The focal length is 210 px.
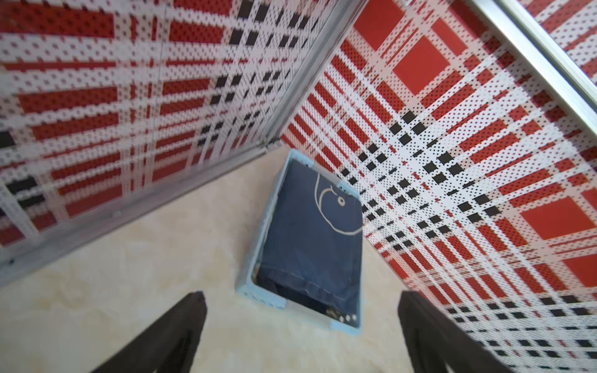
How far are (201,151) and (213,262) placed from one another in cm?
21.6

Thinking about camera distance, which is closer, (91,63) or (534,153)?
(91,63)

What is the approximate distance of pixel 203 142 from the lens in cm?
41.6

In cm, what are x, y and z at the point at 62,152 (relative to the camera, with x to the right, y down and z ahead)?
(-25.4, -3.1, 22.1)

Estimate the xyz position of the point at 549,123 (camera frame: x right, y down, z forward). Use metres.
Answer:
(0.397, -0.091, 0.334)

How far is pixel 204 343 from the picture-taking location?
0.283 metres

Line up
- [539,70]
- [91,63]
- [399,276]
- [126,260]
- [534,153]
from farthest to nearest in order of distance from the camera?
[399,276], [534,153], [539,70], [126,260], [91,63]

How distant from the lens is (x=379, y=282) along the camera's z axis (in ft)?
1.738

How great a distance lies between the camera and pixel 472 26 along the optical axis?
1.098 ft

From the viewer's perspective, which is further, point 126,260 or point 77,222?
point 77,222

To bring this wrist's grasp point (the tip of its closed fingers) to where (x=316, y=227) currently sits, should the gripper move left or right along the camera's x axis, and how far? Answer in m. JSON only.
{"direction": "right", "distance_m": 0.029}

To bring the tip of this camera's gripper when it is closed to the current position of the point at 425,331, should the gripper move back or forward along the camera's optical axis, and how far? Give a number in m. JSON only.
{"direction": "back", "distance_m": 0.019}

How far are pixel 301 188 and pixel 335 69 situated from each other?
26.7 centimetres

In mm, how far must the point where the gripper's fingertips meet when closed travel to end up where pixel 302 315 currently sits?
231

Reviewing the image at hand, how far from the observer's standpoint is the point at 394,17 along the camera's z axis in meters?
0.380

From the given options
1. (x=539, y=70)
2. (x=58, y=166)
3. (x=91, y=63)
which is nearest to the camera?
(x=91, y=63)

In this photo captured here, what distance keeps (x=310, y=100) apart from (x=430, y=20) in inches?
10.83

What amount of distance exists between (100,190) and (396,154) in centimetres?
54.8

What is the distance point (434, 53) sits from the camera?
14.67 inches

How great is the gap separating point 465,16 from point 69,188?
61.5 cm

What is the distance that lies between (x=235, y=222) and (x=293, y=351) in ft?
0.737

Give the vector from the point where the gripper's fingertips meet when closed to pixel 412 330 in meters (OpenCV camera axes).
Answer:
(0.045, 0.005, -0.011)

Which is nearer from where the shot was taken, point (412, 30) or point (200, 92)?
point (200, 92)

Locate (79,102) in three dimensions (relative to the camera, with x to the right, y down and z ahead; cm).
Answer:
(-21.0, -7.2, 19.7)

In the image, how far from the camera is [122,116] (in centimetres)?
24.1

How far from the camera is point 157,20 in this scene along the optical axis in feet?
0.631

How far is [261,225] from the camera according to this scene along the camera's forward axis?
378mm
